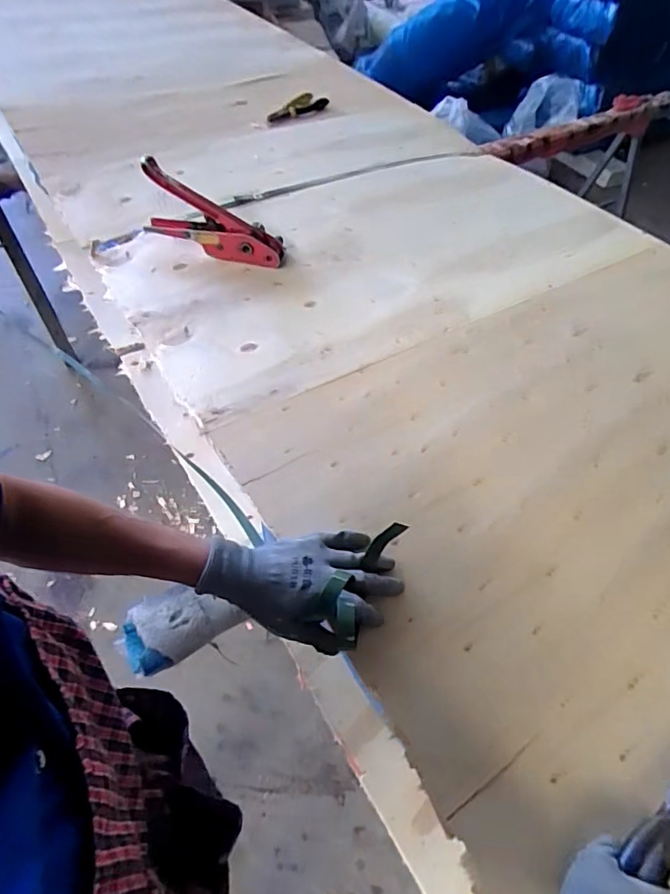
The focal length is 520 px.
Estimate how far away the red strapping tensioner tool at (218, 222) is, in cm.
88.1
